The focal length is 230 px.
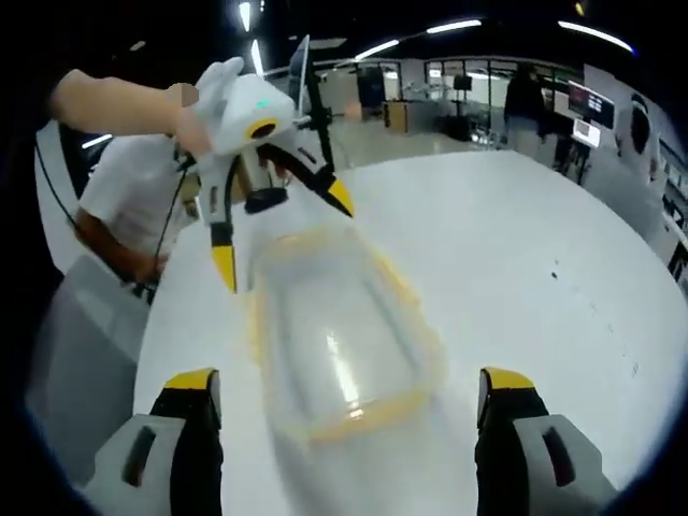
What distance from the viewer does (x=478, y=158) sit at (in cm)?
58.0

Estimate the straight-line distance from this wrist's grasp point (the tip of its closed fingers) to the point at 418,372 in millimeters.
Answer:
80

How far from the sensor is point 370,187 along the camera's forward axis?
0.460 meters

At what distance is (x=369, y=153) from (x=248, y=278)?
314.0cm

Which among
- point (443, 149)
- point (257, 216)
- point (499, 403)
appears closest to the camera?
point (499, 403)

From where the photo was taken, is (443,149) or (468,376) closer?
(468,376)

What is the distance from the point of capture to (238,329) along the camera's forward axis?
23.3 cm

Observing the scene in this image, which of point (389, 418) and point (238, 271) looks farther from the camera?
point (238, 271)

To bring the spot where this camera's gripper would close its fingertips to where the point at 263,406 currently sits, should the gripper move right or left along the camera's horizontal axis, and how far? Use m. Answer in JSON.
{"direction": "left", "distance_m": 0.087}

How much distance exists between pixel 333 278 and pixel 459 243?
182mm

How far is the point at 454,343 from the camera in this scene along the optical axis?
0.190 metres

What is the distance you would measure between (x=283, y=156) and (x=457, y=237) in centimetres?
25.6

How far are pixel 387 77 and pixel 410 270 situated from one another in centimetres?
506.6

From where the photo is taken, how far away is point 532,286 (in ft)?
0.711

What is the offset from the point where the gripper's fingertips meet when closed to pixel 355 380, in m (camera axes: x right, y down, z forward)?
(-0.005, 0.044, 0.052)

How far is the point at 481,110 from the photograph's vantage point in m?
2.981

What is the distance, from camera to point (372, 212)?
0.381m

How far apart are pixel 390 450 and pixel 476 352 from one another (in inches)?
4.63

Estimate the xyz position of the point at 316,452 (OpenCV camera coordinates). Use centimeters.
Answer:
(-2.5, 14.8, 13.4)

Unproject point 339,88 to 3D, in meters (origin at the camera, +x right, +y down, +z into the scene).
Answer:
(-0.194, -3.862, 3.897)

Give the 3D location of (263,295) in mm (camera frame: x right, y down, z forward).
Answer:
(-105, 38, 269)

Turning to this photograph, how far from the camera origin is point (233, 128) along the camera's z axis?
0.131 metres

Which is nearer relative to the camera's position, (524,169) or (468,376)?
(468,376)

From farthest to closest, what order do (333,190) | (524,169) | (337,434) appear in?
(524,169), (333,190), (337,434)

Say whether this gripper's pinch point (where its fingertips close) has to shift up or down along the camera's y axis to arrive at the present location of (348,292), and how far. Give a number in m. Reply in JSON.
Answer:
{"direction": "up", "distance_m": 0.024}

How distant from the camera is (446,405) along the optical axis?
0.488ft

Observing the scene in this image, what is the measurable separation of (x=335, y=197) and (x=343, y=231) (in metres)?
0.104
